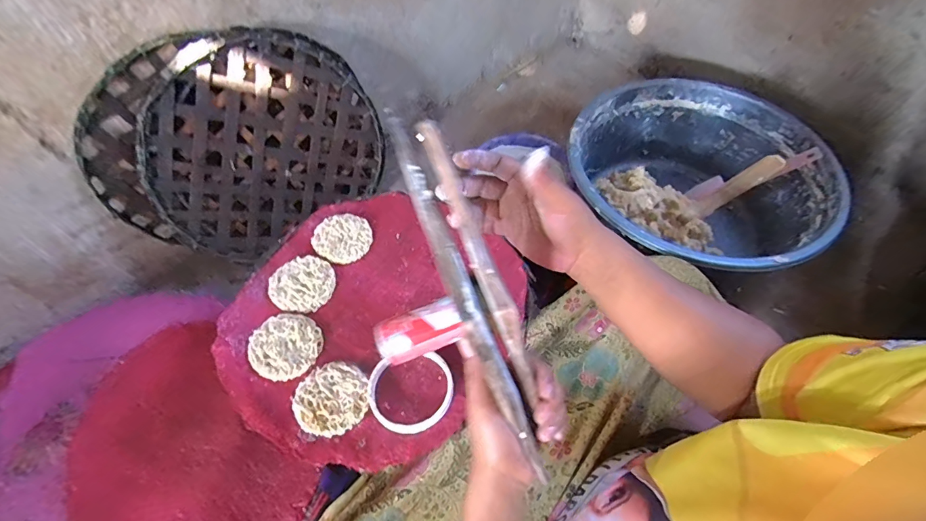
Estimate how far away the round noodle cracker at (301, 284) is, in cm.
52.7
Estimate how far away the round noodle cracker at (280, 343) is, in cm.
48.4
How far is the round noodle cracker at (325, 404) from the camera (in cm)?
44.7
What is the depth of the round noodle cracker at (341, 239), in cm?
56.3
